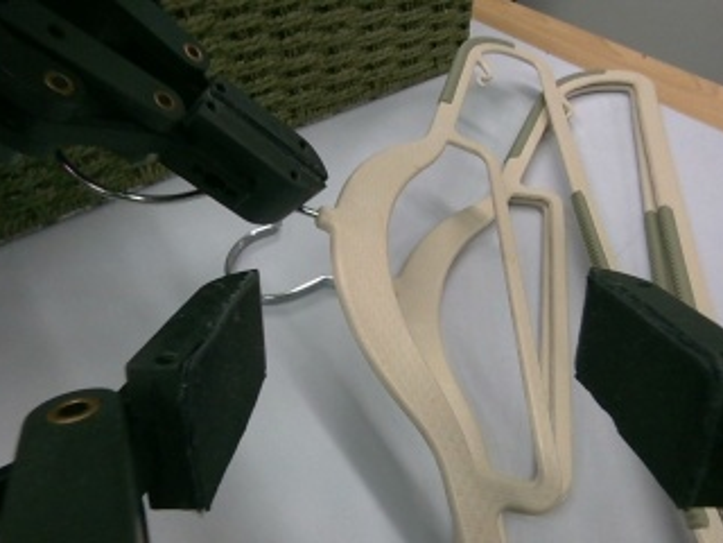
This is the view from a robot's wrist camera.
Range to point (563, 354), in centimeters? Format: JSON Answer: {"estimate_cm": 19.1}
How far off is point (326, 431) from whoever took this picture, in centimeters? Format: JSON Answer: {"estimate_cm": 17.8}
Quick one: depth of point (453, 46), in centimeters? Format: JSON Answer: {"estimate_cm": 33.7}
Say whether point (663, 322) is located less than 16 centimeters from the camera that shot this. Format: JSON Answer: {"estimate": true}
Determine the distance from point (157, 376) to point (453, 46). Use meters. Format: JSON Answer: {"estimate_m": 0.332}
